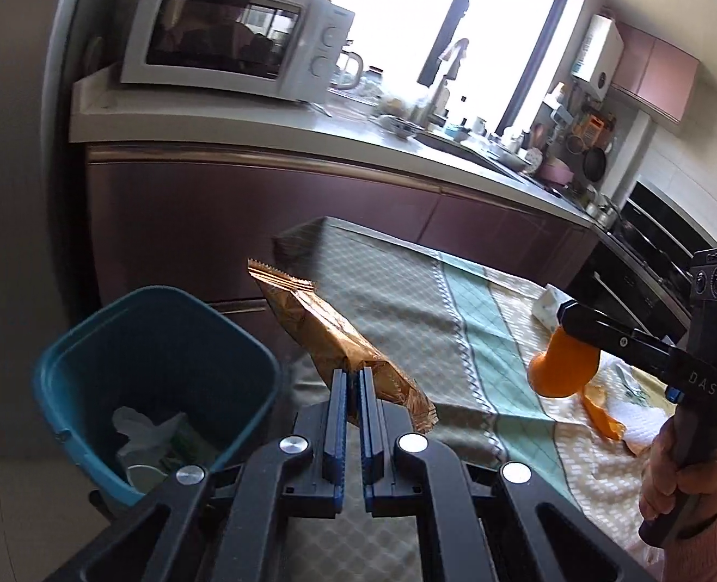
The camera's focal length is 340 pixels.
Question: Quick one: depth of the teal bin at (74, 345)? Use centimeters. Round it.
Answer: 22

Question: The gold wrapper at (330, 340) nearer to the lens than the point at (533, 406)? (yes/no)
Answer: yes

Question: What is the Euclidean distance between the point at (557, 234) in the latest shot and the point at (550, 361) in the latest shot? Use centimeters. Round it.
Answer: 140

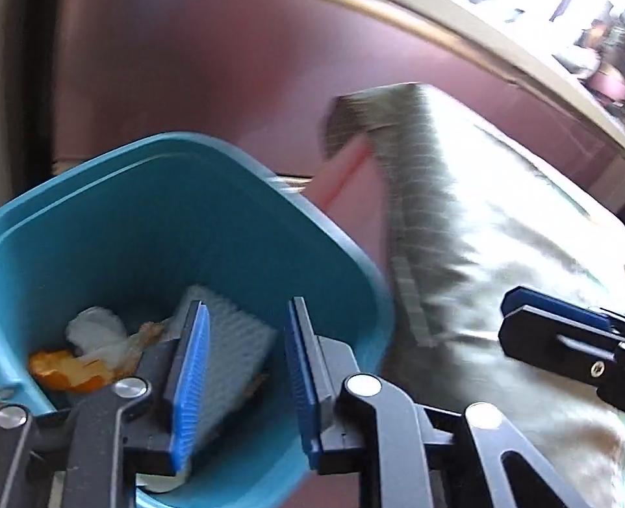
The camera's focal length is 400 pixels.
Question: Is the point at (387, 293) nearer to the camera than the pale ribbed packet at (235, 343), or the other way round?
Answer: point at (387, 293)

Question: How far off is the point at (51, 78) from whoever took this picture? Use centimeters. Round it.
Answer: 34

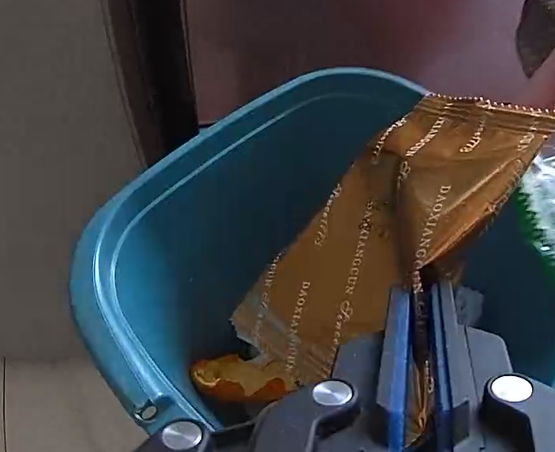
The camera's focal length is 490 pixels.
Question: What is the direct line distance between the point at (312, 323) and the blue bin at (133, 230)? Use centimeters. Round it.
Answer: 9

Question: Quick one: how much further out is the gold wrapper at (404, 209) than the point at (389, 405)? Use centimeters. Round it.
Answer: 5

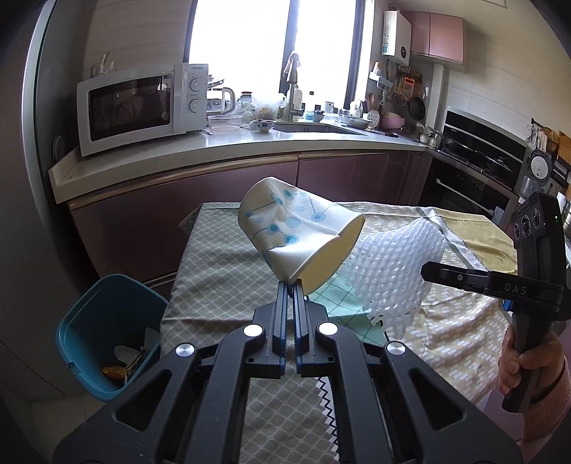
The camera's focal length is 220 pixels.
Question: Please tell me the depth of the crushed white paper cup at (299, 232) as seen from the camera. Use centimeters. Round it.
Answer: 14

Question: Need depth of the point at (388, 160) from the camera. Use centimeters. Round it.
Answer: 111

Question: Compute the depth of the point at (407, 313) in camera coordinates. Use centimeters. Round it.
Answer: 17

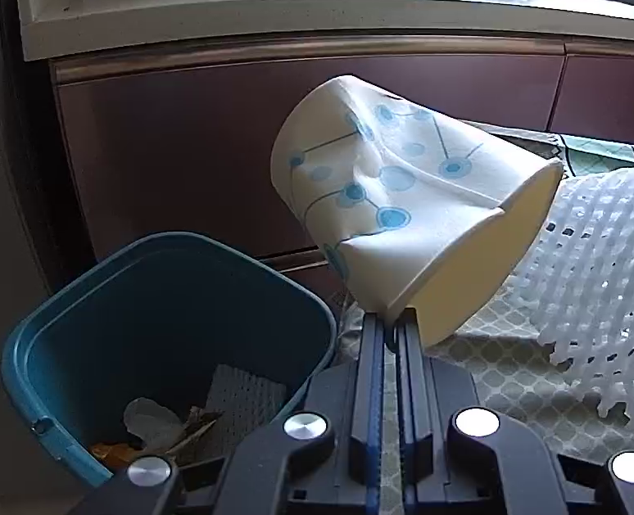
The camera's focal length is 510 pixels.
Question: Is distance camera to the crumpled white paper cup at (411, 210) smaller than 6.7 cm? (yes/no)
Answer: no

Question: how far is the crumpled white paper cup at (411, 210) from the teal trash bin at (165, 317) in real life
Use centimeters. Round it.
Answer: 32

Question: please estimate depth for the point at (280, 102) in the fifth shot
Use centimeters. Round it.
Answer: 56

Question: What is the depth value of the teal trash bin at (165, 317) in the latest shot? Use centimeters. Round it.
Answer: 41

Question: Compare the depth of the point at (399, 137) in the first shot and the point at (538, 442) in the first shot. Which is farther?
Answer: point at (399, 137) in the first shot

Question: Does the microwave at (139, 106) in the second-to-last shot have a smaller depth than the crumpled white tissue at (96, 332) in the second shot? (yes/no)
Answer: no

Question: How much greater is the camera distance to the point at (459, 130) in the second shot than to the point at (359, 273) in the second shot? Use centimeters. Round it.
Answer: 8

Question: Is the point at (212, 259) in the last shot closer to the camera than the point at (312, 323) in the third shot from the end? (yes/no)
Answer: no

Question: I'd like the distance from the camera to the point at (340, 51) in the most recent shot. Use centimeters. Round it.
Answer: 54

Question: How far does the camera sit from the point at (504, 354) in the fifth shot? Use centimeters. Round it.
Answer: 24

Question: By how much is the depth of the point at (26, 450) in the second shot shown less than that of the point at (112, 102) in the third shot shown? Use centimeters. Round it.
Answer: 33

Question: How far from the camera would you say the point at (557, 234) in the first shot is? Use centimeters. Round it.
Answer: 130

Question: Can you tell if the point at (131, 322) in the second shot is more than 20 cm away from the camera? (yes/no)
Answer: yes

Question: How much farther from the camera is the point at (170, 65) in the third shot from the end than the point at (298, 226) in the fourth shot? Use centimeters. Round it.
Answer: 36

